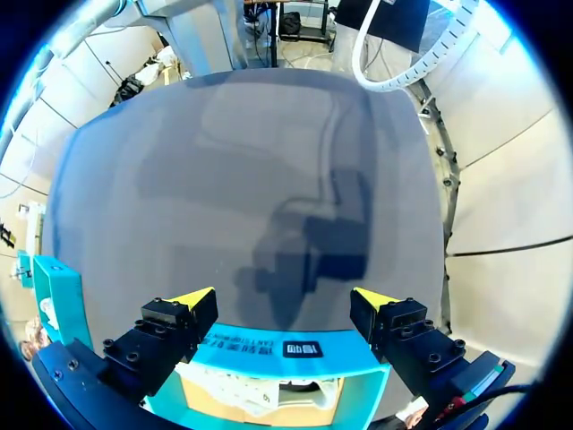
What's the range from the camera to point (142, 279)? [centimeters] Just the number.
31.1
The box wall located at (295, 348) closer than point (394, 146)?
yes
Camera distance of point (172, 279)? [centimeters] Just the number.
31.4
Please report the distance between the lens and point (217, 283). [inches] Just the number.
12.4
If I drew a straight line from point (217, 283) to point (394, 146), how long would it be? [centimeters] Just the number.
47.9
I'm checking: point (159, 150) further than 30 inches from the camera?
no
